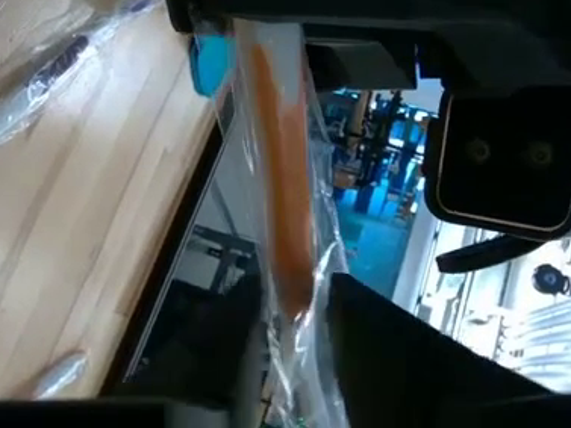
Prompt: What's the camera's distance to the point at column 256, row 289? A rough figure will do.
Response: approximately 10 centimeters

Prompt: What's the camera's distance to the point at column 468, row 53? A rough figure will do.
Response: approximately 11 centimeters

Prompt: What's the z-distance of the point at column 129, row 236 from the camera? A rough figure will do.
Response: approximately 46 centimeters

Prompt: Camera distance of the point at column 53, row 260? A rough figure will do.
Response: approximately 35 centimeters

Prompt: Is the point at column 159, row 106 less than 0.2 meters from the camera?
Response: nope

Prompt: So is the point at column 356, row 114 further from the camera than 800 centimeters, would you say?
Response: nope

